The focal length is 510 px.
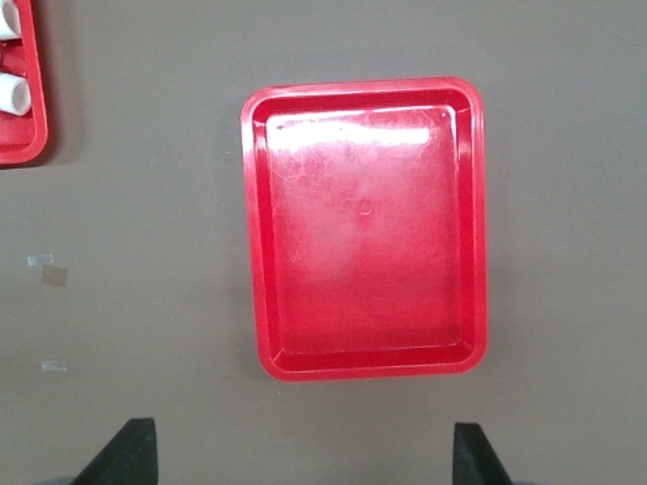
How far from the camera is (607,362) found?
597 millimetres

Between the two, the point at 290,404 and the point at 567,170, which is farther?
the point at 290,404

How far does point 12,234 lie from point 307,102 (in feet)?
1.262

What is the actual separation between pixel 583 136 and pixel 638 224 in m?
0.123

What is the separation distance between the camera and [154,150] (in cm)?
59.4

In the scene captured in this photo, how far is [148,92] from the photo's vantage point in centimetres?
58.6

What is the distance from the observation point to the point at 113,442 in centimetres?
13.4

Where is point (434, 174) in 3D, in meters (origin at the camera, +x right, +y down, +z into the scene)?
(0.128, -0.078, 0.579)

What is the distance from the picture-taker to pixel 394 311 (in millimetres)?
599

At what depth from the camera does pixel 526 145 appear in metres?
0.573

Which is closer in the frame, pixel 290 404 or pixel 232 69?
pixel 232 69

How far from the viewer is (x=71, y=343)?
0.624 meters

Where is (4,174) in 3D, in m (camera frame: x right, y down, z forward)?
(-0.373, -0.080, 0.604)

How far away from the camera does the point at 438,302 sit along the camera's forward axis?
0.595 m

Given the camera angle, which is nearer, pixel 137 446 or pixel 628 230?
pixel 137 446

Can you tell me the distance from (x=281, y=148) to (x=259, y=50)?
0.368 ft

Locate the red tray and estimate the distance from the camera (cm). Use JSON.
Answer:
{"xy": [366, 228], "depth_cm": 58.9}

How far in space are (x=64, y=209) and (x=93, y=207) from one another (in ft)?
0.113
